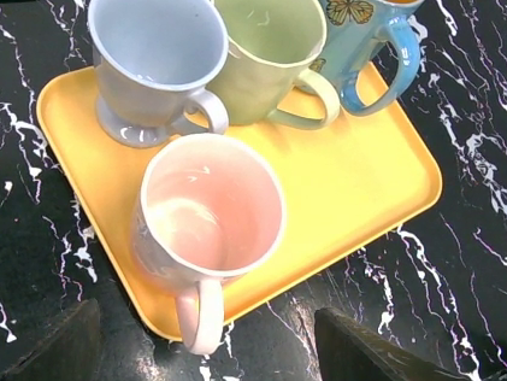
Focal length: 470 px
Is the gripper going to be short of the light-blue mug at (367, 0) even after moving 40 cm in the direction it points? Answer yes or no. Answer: no
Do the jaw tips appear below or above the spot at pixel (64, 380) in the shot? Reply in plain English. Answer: In the shot, the jaw tips are above the spot at pixel (64, 380).
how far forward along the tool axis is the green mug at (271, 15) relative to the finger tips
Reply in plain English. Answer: The axial distance from the jaws to the green mug at (271, 15) is 29.6 cm.
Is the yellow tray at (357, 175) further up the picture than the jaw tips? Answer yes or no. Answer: Yes.
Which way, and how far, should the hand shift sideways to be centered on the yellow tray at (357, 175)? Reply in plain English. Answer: The sideways correction needed to align the end effector with the yellow tray at (357, 175) is 12.5 cm to the right.
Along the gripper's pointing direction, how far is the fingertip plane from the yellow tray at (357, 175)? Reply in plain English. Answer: Counting only the direction the gripper points, the yellow tray at (357, 175) is ahead of the jaw tips by 24.2 cm.
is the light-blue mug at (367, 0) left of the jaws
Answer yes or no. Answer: no
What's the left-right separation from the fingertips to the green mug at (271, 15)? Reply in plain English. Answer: I need to move sideways to line up with the green mug at (271, 15), and the move is 4.3 cm to the right.
